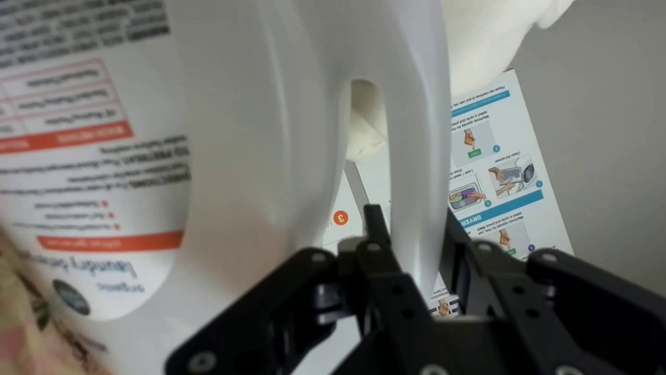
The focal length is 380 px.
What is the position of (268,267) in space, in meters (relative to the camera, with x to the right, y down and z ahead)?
(-0.024, 0.029, 0.140)

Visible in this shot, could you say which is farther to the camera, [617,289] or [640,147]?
[640,147]

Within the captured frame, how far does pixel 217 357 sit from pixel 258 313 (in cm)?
1.5

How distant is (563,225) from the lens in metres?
0.900

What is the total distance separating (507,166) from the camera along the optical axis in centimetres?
88.1

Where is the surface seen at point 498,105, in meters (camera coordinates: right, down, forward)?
(0.372, -0.190, 0.871)

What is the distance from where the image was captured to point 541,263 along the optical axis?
12.0 centimetres

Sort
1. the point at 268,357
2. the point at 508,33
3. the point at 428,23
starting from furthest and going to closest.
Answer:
1. the point at 508,33
2. the point at 428,23
3. the point at 268,357

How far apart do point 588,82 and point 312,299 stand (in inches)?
39.39

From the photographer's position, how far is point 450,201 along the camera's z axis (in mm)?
883

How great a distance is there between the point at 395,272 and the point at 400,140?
2.03 inches

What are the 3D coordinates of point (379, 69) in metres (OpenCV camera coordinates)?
(0.015, -0.042, 0.134)

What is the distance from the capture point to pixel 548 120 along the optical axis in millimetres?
879

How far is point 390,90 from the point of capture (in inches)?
5.34

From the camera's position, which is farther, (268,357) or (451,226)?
(451,226)

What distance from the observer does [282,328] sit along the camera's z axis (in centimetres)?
9.9

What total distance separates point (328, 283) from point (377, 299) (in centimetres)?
2.7

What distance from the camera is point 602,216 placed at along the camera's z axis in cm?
90.4

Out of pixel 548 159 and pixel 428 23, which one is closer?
pixel 428 23

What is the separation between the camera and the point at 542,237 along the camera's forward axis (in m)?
0.896

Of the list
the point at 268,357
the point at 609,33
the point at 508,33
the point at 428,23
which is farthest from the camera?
the point at 609,33

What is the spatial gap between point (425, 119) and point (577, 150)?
92.3cm

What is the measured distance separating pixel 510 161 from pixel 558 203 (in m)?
0.154
